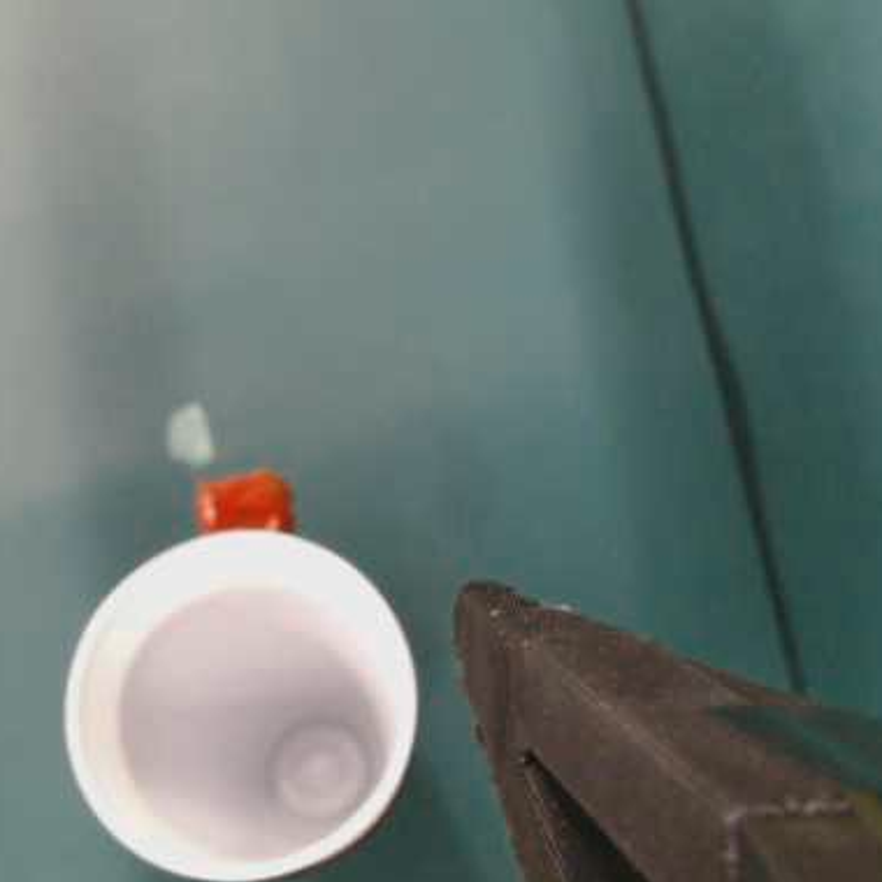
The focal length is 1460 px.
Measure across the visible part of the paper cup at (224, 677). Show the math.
True span ≈ 8.0 cm
Endpoints: (162, 552), (318, 864)
Span in pixels = √((318 - 162)² + (864 - 552)²) = 349 px
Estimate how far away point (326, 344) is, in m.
0.422
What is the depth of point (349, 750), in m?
0.385
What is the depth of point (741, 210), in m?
0.422
